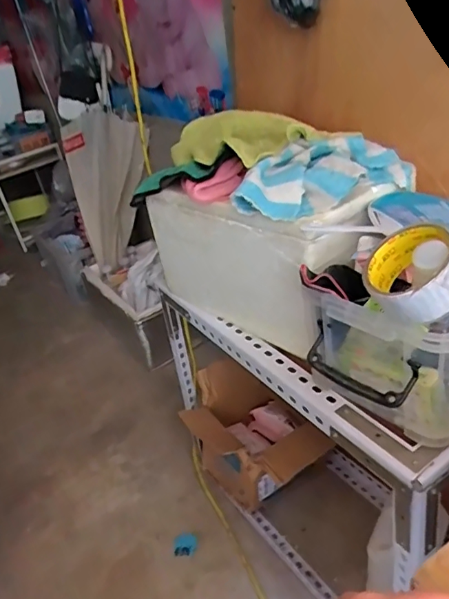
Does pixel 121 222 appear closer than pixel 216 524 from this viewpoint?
No

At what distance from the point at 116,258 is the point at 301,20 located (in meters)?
1.064

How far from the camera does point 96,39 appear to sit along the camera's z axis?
5.174 ft

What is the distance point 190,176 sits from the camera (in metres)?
0.669

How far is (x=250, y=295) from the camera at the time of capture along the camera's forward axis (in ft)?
2.358

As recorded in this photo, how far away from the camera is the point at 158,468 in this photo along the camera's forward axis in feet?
3.890

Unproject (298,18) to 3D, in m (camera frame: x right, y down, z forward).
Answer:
(0.114, -0.432, 0.752)

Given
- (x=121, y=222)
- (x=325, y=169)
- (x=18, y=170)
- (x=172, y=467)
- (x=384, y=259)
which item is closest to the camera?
(x=384, y=259)

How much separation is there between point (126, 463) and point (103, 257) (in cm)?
75.0

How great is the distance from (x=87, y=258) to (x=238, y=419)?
3.192ft

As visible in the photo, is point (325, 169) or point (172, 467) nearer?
point (325, 169)

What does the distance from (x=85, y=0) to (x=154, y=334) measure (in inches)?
41.28

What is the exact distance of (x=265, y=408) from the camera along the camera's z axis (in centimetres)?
115.6

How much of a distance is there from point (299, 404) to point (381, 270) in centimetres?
22.4

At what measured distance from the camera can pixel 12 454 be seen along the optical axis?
54.37 inches

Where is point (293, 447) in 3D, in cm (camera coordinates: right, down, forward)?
(13.6, 29.5, 96.7)

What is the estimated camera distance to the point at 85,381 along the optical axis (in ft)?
5.267

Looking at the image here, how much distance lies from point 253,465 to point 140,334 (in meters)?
0.652

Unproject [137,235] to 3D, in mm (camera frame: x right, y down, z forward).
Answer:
(-324, -239, 1813)

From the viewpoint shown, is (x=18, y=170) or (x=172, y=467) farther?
(x=18, y=170)

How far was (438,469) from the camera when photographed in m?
0.503

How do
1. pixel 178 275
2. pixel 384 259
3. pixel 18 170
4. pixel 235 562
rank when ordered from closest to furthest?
pixel 384 259 < pixel 178 275 < pixel 235 562 < pixel 18 170

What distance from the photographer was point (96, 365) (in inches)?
64.03
